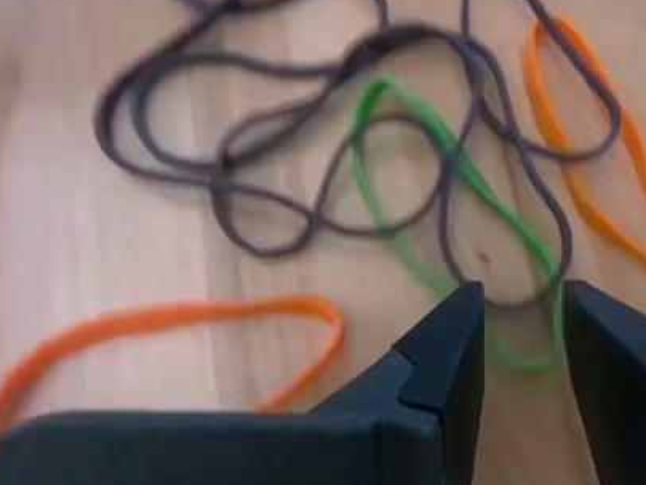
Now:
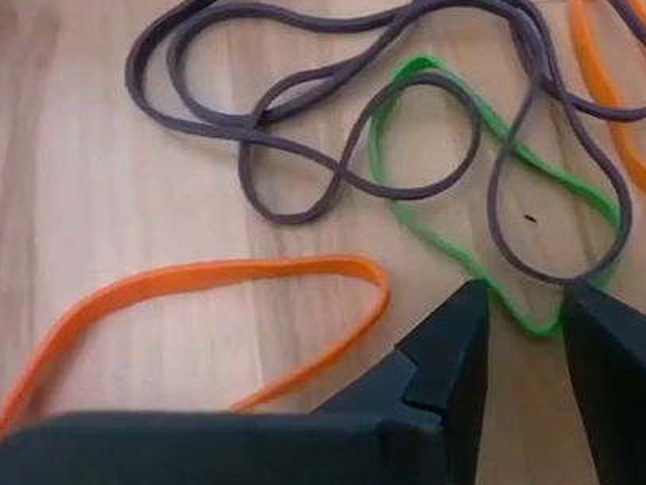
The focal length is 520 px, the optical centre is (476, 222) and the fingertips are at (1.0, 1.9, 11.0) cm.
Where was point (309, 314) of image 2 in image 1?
[265, 354]
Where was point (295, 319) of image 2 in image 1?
[251, 359]
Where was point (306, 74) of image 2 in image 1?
[265, 118]
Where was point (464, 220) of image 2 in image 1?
[420, 260]
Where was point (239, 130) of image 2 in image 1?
[201, 175]
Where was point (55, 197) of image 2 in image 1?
[14, 243]
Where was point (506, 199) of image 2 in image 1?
[459, 242]
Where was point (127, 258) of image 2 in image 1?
[85, 301]
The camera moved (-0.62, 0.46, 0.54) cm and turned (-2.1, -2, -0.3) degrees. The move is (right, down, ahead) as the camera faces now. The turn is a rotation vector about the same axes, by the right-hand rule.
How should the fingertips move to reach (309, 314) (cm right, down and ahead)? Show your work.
Same point in image 1: (265, 354)
Lens distortion: small
Corrected for the turn = (265, 354) rotated by (2.1, 2, 0.3) degrees = (287, 331)
Parallax in x = 287 − 309 = -22 px
Pixels from centre = 287 − 476 = -189 px
Depth = (focal length × move right − pixels from centre × move ahead) ÷ parallax = (520 × (-0.62) − (-189) × 0.54) ÷ (-22) = (-322.4 − (-102.06)) ÷ (-22) = -220.34 ÷ (-22) = 10.0 cm
Right of the camera = (x − centre x) × depth ÷ focal length = (309 − 476) × 10.0 ÷ 520 = -3.2 cm
Down from the camera = (y − centre y) × depth ÷ focal length = (314 − 222) × 10.0 ÷ 520 = 1.8 cm
Offset = (right, down, depth) − fingertips = (-3.2, 1.8, 10.0) − (1.0, 1.9, 11.0) = (-4.2, -0.1, -1.0) cm
Would the fingertips close on that exact spot? maybe
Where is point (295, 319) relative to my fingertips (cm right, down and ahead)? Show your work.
Same point in image 1: (251, 359)
Lens distortion: small
Corrected for the turn = (251, 359) rotated by (2.1, 2, 0.3) degrees = (273, 336)
Parallax in x = 273 − 295 = -22 px
Pixels from centre = 273 − 476 = -203 px
Depth = (focal length × move right − pixels from centre × move ahead) ÷ parallax = (520 × (-0.62) − (-203) × 0.54) ÷ (-22) = (-322.4 − (-109.62)) ÷ (-22) = -212.78 ÷ (-22) = 9.7 cm
Right of the camera = (x − centre x) × depth ÷ focal length = (295 − 476) × 9.7 ÷ 520 = -3.4 cm
Down from the camera = (y − centre y) × depth ÷ focal length = (319 − 222) × 9.7 ÷ 520 = 1.8 cm
Offset = (right, down, depth) − fingertips = (-3.4, 1.8, 9.7) − (1.0, 1.9, 11.0) = (-4.4, -0.1, -1.3) cm
Would the fingertips close on that exact spot? maybe
